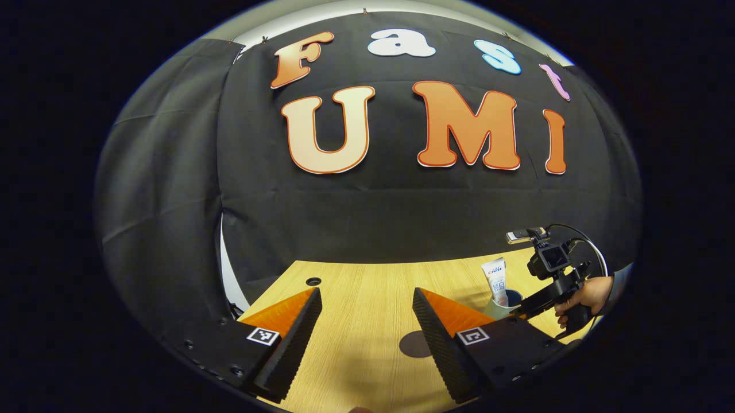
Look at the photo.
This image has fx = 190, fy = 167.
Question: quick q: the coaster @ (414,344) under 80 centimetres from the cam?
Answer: yes

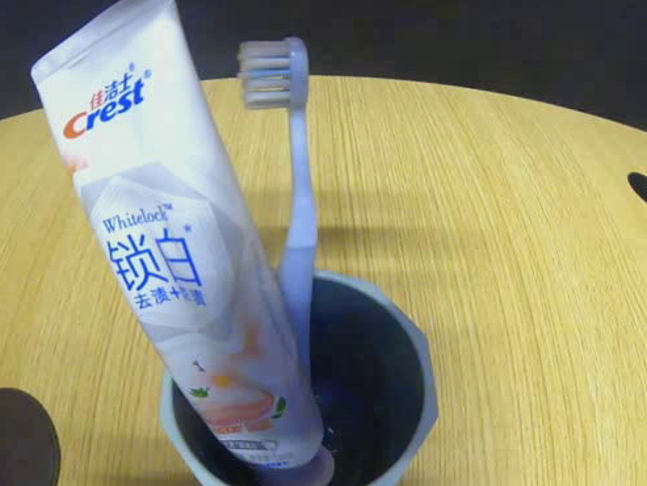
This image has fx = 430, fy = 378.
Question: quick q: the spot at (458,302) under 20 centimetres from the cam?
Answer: no

